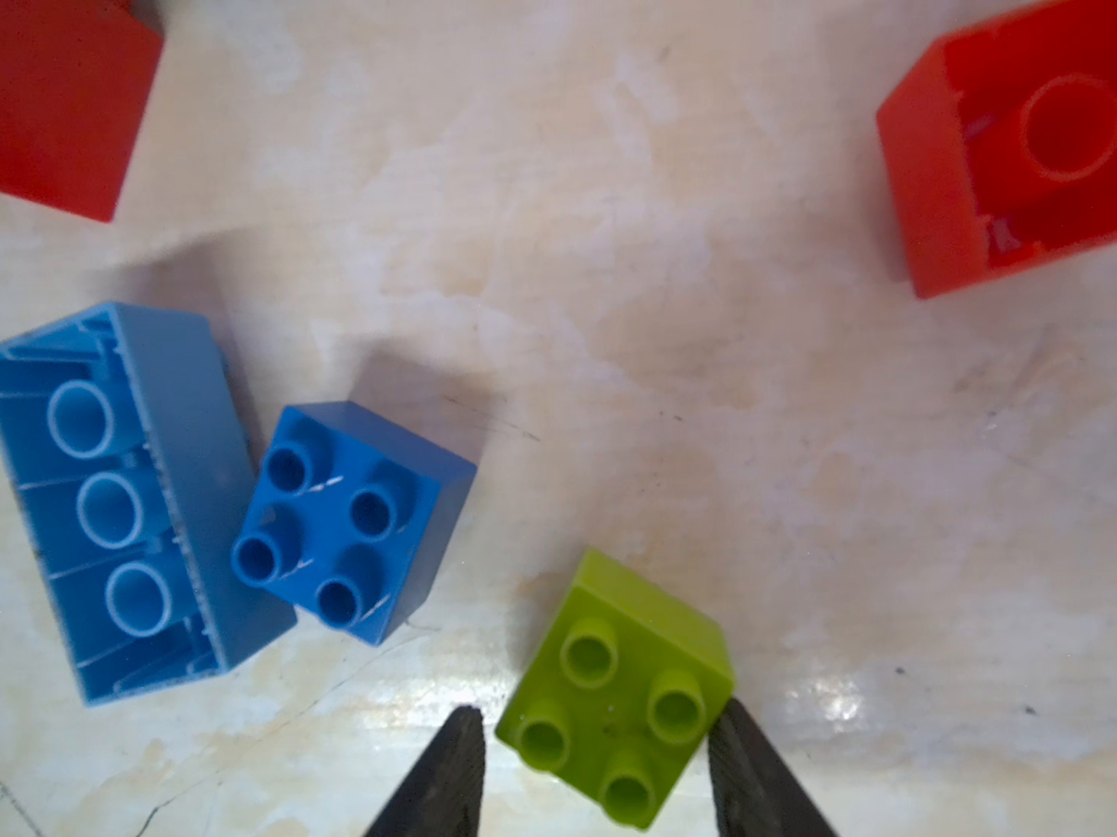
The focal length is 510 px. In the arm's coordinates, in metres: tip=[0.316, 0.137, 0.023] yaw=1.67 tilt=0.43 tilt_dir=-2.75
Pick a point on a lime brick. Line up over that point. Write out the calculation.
Lime brick: pixel (627, 686)
Going straight down, the gripper lands at: (599, 734)
Offset right in the image ≈ 0.005 m
Offset up in the image ≈ 0.012 m
Image right, in the arm's axes = (cos(yaw), sin(yaw)) = (cos(1.67), sin(1.67)) = (-0.099, 0.995)
Image up, in the arm's axes = (-sin(yaw), cos(yaw)) = (-0.995, -0.099)
Move = offset right × image right + offset up × image up = 0.005 × (-0.099, 0.995) + 0.012 × (-0.995, -0.099) = (-0.012, 0.004) m
Target = tip + move = (0.316, 0.137) + (-0.012, 0.004) = (0.304, 0.141) m
Distance to move = √((-0.012)² + 0.004²) = 0.013 m
Already lined up (within 0.02 m)? 0.013 < 0.02, so yes
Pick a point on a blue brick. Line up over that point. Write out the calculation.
Blue brick: pixel (122, 444)
Going straight down, the gripper lands at: (599, 734)
Offset right in the image ≈ -0.092 m
Offset up in the image ≈ 0.049 m
Image right, in the arm's axes = (cos(yaw), sin(yaw)) = (cos(1.67), sin(1.67)) = (-0.099, 0.995)
Image up, in the arm's axes = (-sin(yaw), cos(yaw)) = (-0.995, -0.099)
Move = offset right × image right + offset up × image up = -0.092 × (-0.099, 0.995) + 0.049 × (-0.995, -0.099) = (-0.040, -0.096) m
Target = tip + move = (0.316, 0.137) + (-0.040, -0.096) = (0.276, 0.041) m
Distance to move = √((-0.040)² + (-0.096)²) = 0.104 m
Already lined up (within 0.02 m)? 0.104 ≥ 0.02, so no
